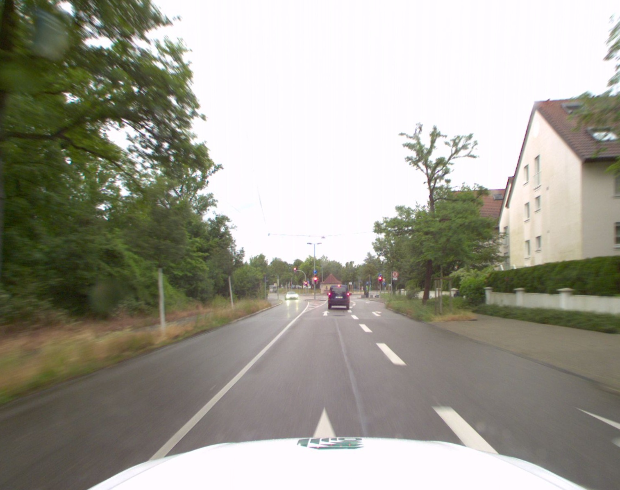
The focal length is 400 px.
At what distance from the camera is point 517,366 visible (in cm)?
737

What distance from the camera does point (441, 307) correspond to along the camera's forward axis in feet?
63.3

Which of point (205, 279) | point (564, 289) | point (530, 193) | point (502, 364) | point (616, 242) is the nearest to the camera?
point (502, 364)

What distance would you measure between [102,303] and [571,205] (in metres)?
25.1

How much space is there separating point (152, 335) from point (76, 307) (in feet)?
33.9

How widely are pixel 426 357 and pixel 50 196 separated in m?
17.3

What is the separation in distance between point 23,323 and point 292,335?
10.3 metres

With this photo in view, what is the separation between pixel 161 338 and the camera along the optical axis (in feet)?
40.9

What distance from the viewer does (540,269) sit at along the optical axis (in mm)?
17939

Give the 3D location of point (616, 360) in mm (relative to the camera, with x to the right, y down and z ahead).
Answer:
(6245, 2322, 7664)

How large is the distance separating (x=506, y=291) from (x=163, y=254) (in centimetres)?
1779

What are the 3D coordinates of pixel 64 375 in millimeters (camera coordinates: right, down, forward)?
(-4525, 2402, 7313)

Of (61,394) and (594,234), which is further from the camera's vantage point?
(594,234)

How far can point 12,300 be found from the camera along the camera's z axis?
612 inches

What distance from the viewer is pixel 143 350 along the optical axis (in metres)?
10.4

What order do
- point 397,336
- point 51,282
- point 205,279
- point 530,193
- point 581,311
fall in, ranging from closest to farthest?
point 397,336 → point 581,311 → point 51,282 → point 530,193 → point 205,279

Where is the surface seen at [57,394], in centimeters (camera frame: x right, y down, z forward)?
(-399, 236, 624)

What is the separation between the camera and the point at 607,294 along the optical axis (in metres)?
13.5

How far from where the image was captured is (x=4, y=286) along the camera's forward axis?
1546cm

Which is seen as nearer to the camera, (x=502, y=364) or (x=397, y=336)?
(x=502, y=364)

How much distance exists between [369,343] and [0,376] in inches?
311

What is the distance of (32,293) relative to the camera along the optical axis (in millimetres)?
15614

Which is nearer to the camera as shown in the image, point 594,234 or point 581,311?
point 581,311
